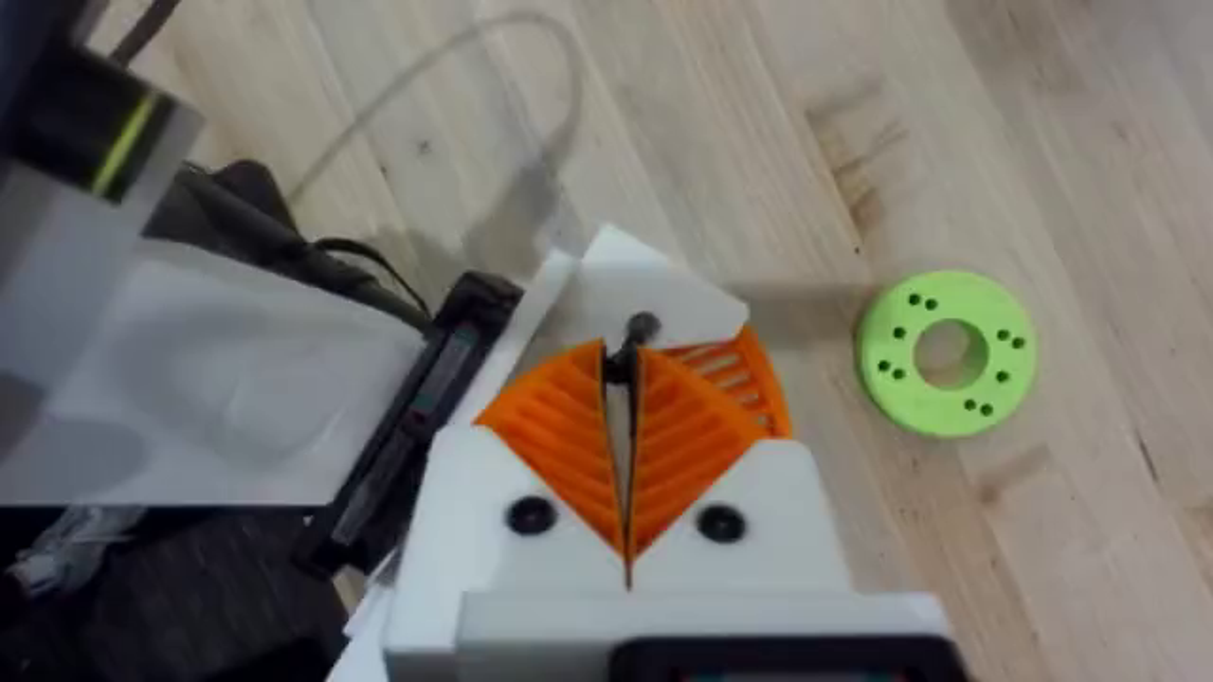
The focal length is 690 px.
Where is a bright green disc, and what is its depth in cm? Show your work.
Pixel: (937, 296)
Edge pixels: (859, 354), (1035, 354)
Span in the image = 1035 − 859 = 176 px
Real span ≈ 8.9 cm
Depth = focal length × real span / span in the image = 690 × 8.9 / 176 = 34.9 cm
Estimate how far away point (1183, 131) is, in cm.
36.9
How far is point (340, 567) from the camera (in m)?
0.211
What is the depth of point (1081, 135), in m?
0.372
